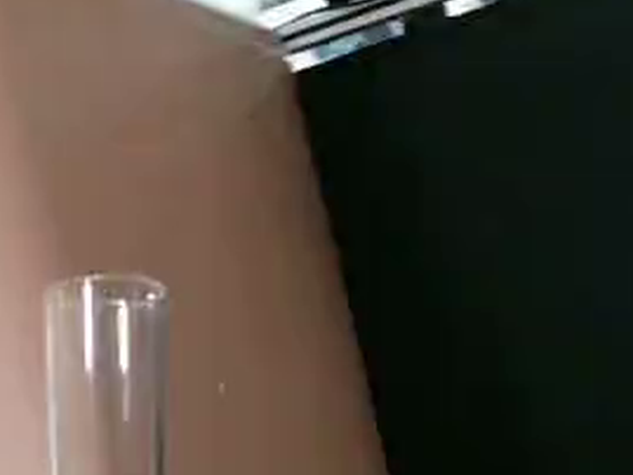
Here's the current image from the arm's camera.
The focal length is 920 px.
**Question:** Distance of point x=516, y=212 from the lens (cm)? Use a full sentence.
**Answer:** The distance from the camera to point x=516, y=212 is 137.2cm.

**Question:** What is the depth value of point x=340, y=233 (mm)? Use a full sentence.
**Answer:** Seen from the camera, point x=340, y=233 lies at a depth of 1443mm.

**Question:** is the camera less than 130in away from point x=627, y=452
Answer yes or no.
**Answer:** Yes.

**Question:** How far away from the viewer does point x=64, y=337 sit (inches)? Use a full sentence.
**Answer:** The distance between the lens and point x=64, y=337 is 5.1in.

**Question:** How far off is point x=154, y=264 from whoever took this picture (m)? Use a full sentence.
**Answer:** The range from the camera to point x=154, y=264 is 0.826m.

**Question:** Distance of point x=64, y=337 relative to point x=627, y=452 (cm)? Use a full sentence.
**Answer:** Point x=627, y=452 and point x=64, y=337 are 133.9cm apart.

